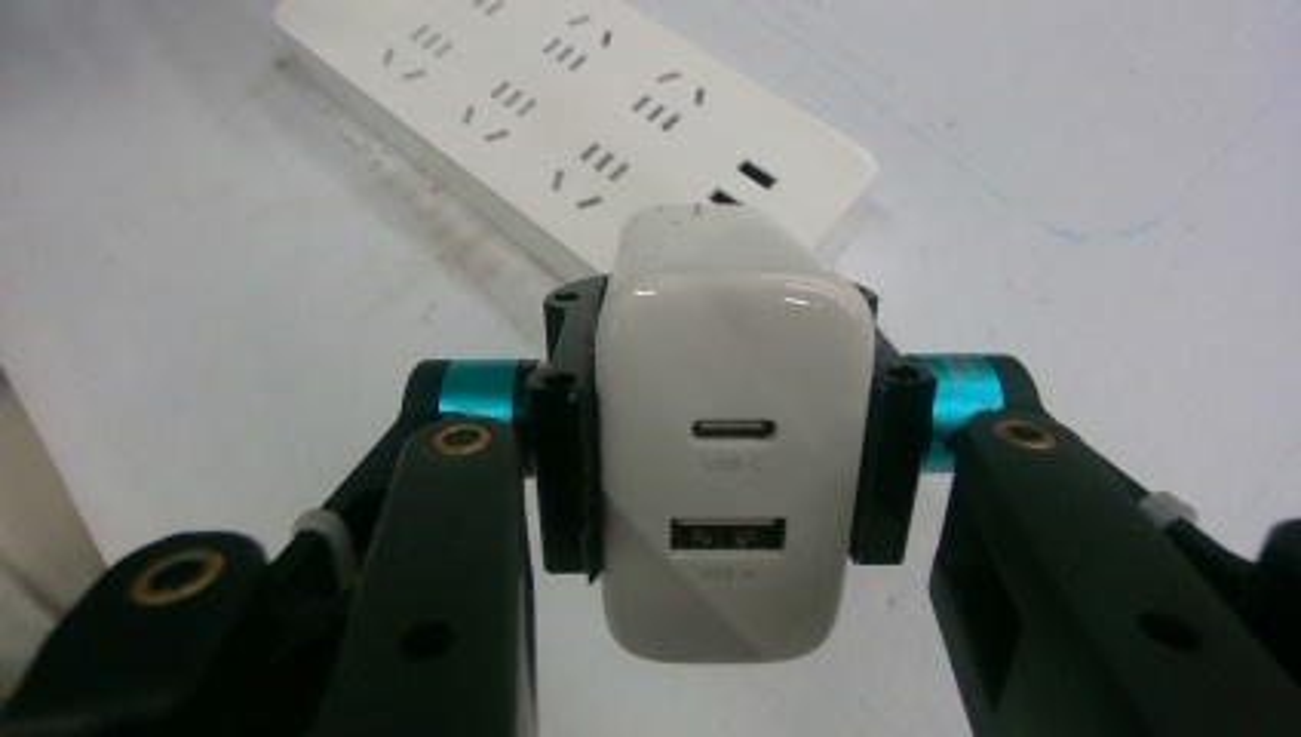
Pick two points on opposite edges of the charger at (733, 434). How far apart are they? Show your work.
Physical size ≈ 3.3 cm
Edge pixels: (602, 434), (863, 434)
Size in pixels = 863 - 602 = 261 px
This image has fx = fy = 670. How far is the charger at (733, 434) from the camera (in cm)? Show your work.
Depth = focal length * physical size / size in pixels = 670 * 3.3 / 261 = 8.5 cm
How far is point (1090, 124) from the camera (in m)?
0.244
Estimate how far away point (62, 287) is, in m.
0.241
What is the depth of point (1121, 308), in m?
0.216
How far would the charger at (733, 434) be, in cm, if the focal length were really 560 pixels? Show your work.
Depth = focal length * physical size / size in pixels = 560 * 3.3 / 261 = 7.1 cm
